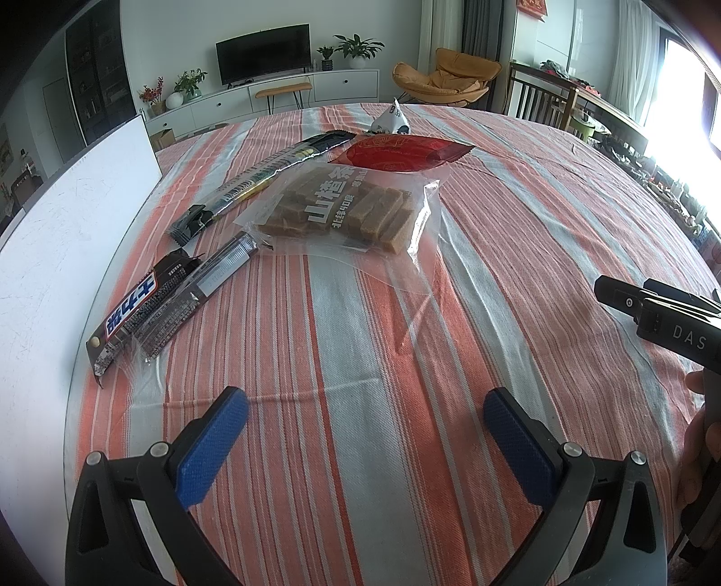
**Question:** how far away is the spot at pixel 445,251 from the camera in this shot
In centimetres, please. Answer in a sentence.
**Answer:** Judging by eye, the spot at pixel 445,251 is 16.9 cm from the camera.

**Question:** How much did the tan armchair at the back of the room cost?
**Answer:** The photo doesn't show the armchair's price, so I can't tell.

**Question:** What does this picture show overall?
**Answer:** A gripper is poised over a table with a striped cloth and several packaged snacks, with a living room in the background.

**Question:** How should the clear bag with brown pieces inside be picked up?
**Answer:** Gently, without crushing the contents

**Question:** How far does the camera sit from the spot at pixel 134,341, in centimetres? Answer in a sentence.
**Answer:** The distance from the camera to the spot at pixel 134,341 comes out to 12.7 cm.

